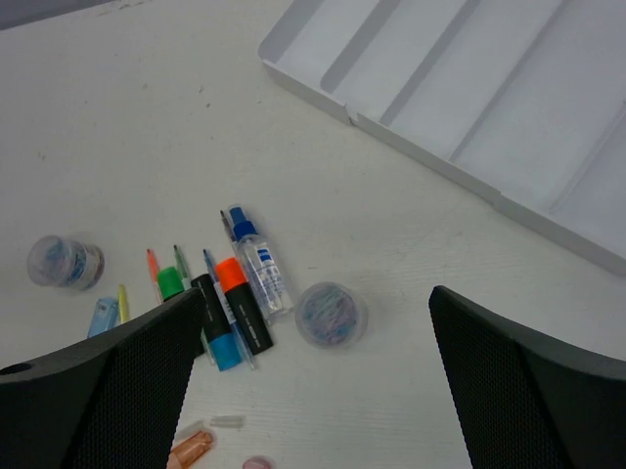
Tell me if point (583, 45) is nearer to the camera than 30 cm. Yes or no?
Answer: No.
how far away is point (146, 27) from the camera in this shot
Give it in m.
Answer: 0.541 m.
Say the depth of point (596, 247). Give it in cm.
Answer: 31.6 cm.
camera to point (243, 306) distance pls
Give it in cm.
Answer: 40.1 cm.
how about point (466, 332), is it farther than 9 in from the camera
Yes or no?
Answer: No.
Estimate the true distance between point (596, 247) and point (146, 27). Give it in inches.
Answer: 24.1 in.
